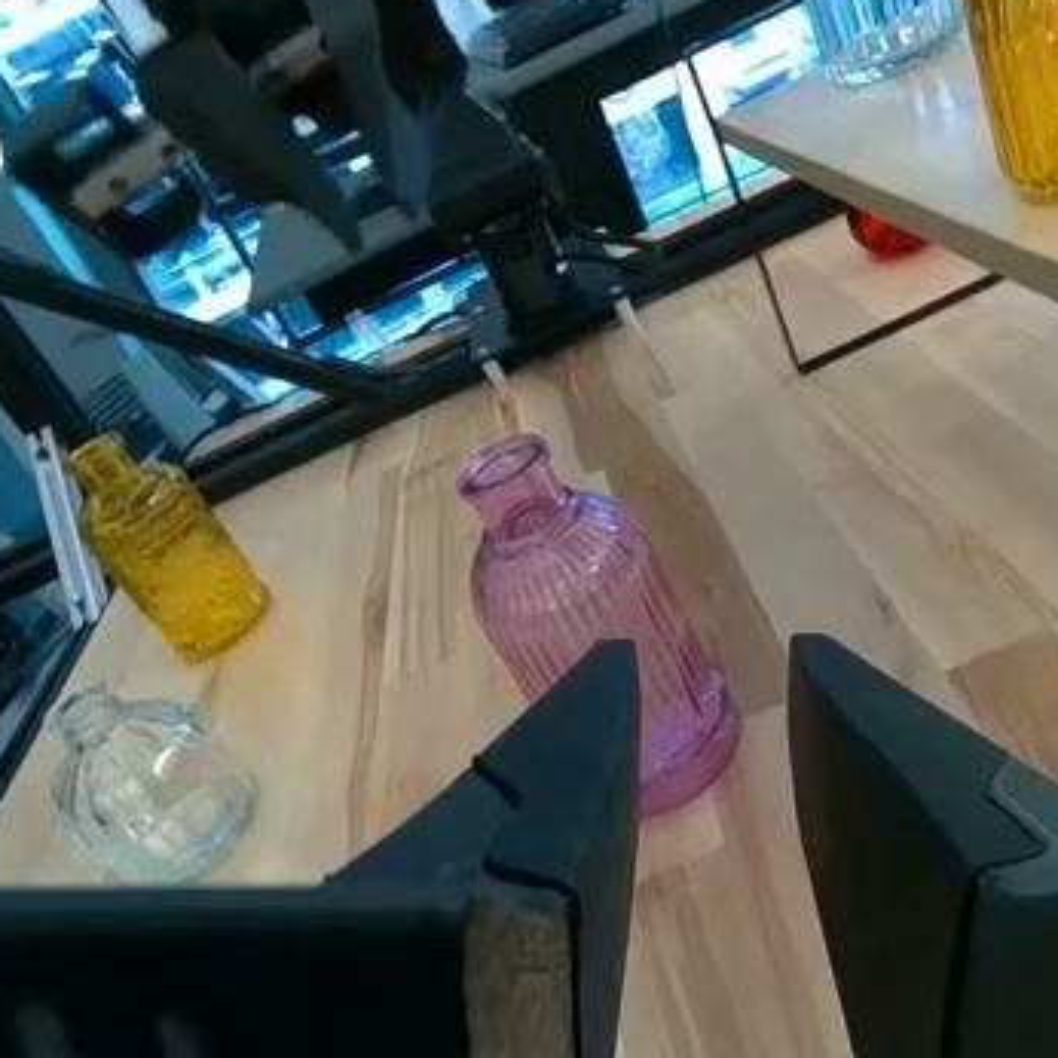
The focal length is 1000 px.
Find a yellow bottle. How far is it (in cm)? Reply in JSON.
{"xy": [157, 539], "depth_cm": 53.4}
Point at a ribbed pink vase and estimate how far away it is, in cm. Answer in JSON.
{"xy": [573, 588], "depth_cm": 29.0}
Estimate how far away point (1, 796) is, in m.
0.524
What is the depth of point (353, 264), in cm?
107.7
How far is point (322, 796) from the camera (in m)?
0.413
